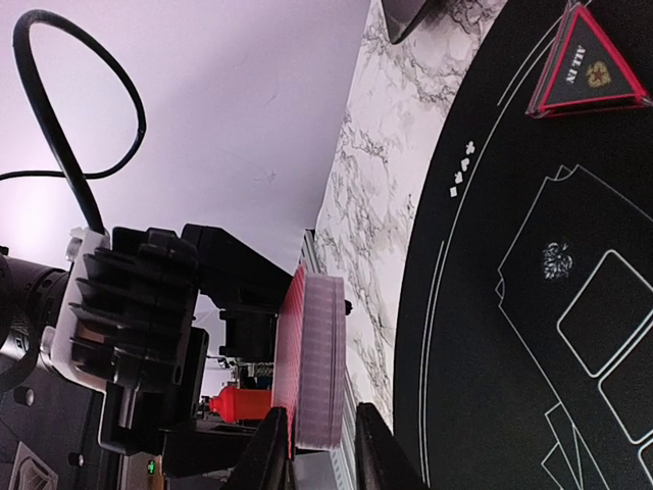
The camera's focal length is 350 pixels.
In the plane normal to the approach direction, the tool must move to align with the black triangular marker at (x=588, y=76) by 12 centimeters right and 10 centimeters up.
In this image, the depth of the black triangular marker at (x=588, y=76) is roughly 11 centimeters.
